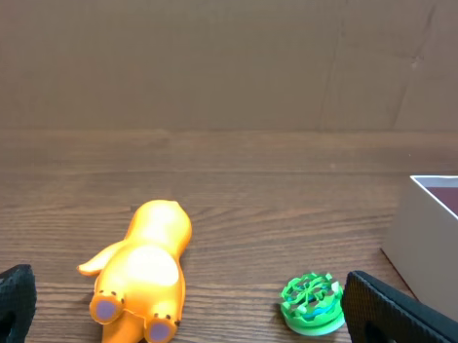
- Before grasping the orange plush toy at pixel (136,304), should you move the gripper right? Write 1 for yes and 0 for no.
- 0
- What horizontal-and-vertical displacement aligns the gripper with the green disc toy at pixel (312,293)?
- 95 mm to the right, 124 mm down.
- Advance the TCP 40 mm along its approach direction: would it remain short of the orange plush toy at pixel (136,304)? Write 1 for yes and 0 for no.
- 1
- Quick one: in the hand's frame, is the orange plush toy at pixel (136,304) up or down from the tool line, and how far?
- 100 mm down.
